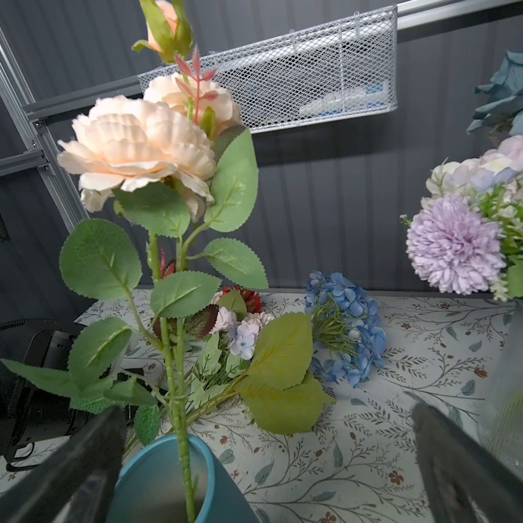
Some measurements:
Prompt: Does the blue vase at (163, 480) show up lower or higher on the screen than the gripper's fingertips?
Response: lower

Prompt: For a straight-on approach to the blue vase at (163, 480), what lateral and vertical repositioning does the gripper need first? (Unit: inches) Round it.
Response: 3 left, then 5 down

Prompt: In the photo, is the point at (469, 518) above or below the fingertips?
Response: below

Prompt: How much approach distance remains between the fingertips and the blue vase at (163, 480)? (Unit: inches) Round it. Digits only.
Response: 2

